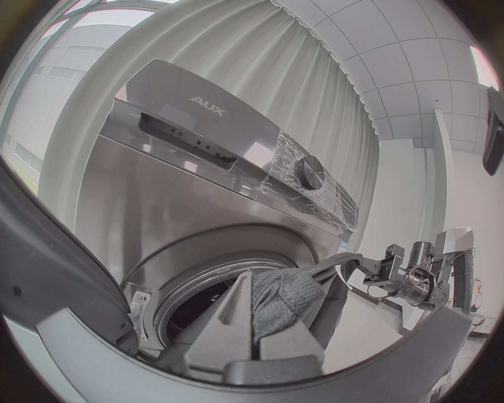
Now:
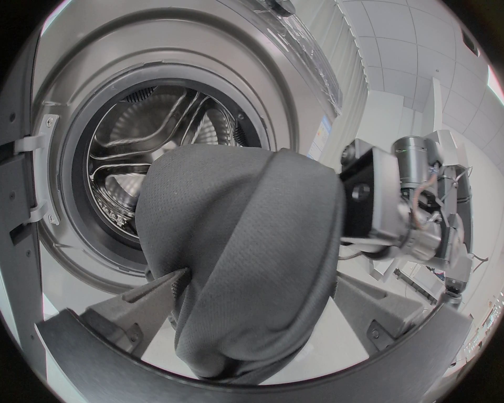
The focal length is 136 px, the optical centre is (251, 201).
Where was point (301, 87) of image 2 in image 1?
[323, 237]
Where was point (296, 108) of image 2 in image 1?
[318, 254]
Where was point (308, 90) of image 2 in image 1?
[328, 235]
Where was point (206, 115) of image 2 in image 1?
hidden
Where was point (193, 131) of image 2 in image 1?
hidden
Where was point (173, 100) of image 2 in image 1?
hidden
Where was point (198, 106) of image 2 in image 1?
hidden
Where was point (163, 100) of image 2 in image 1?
hidden
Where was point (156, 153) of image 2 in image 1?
hidden
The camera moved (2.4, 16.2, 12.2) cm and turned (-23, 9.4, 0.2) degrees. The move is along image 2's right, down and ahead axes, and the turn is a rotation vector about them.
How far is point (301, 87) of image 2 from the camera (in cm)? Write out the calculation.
In image 1: (323, 237)
Lens distortion: too large to triangulate
Depth by eye ≈ 18.7 cm
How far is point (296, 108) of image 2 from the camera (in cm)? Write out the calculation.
In image 1: (318, 254)
Lens distortion: too large to triangulate
Depth by eye ≈ 20.5 cm
